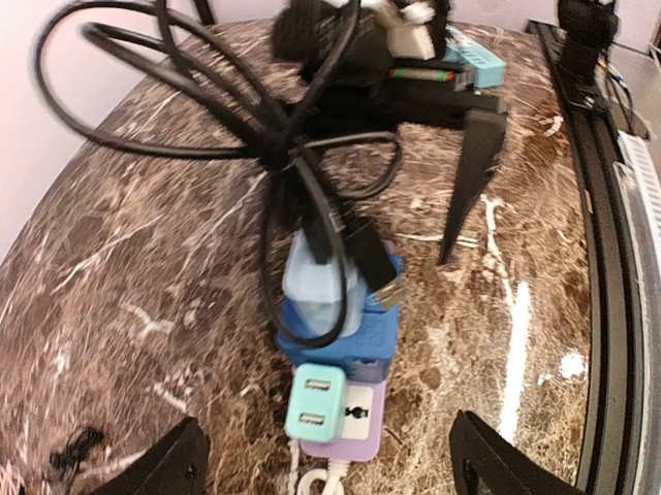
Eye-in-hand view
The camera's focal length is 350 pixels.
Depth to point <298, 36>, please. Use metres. 0.108 meters.
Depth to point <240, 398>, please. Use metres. 0.245 meters.
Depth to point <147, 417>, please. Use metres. 0.244 meters.
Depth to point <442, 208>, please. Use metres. 0.307 meters.
